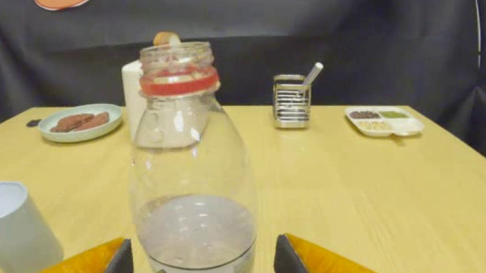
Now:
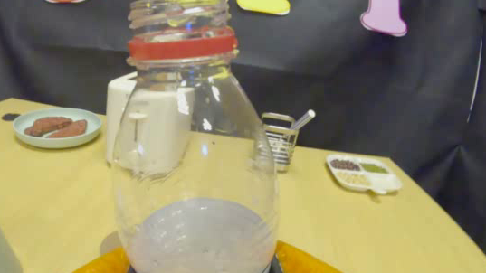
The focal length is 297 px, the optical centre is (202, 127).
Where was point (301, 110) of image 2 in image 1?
[309, 66]
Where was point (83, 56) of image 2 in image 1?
[94, 55]
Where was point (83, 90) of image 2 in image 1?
[100, 86]
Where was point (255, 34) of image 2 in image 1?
[253, 6]
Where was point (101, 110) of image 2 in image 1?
[120, 100]
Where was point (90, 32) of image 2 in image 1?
[95, 31]
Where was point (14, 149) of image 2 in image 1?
[43, 148]
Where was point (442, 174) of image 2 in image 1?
[466, 114]
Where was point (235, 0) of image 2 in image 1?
out of view
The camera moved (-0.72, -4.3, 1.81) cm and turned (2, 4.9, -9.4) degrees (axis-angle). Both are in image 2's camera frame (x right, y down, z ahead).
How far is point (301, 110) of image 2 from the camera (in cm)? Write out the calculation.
Same point in image 1: (309, 66)
Lens distortion: too large to triangulate
Depth by eye ≈ 77.0 cm
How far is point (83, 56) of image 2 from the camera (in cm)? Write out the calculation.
Same point in image 1: (94, 55)
Lens distortion: too large to triangulate
Depth by eye ≈ 81.4 cm
